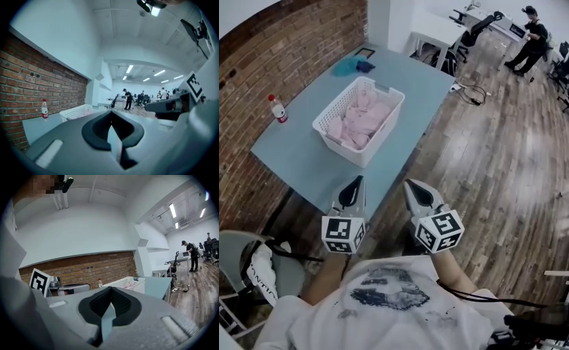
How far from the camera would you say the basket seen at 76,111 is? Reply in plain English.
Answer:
I'd estimate 38 centimeters.
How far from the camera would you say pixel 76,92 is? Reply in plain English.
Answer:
I'd estimate 91 centimeters.
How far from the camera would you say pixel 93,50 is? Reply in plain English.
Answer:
I'd estimate 120 centimeters.
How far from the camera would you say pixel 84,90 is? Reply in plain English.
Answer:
I'd estimate 119 centimeters.
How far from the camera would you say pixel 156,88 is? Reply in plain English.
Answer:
I'd estimate 441 centimeters.
